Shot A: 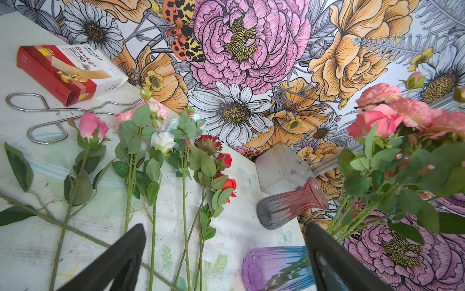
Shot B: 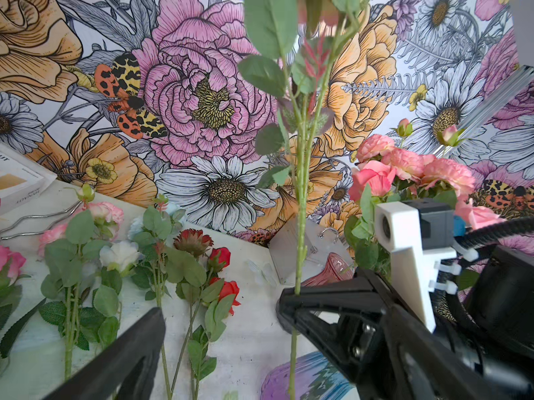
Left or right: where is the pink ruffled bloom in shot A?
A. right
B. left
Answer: B.
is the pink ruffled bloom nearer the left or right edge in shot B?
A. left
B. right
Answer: B.
